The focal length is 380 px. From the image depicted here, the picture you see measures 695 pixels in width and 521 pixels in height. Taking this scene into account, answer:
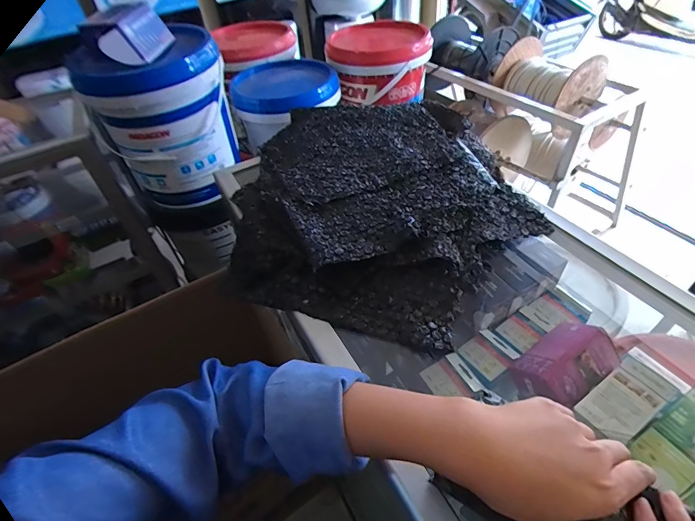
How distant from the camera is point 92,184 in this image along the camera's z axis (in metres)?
1.328

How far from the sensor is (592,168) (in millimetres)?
1983

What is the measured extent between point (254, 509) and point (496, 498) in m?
0.613

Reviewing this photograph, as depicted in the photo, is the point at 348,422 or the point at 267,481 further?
the point at 267,481

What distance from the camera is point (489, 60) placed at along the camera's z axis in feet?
4.906

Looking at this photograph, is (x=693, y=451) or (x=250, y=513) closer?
(x=693, y=451)

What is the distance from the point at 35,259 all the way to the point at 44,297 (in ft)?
0.408

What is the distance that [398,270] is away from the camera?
46.3 centimetres

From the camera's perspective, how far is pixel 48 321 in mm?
1279

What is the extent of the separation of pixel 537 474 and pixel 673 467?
29.6 centimetres

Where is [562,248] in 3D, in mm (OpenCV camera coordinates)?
(532, -29, 946)

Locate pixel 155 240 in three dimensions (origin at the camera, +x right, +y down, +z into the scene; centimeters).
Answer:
(-70.4, -7.4, 139.9)

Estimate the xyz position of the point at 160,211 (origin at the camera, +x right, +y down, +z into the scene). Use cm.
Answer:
(-53.2, -14.0, 108.8)

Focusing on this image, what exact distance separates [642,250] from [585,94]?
3.722ft

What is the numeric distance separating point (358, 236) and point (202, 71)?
57.3cm

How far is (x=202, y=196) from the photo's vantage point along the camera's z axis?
0.992 metres

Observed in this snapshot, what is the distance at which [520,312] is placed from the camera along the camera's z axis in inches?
22.62

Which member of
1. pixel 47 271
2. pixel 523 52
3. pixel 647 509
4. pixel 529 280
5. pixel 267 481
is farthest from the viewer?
pixel 523 52

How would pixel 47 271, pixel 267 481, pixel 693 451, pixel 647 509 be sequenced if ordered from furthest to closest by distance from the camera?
pixel 47 271 → pixel 267 481 → pixel 693 451 → pixel 647 509

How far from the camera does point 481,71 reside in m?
1.529

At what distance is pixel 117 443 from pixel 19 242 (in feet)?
3.530

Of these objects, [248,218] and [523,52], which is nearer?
[248,218]

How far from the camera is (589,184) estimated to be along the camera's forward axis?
2.009 meters
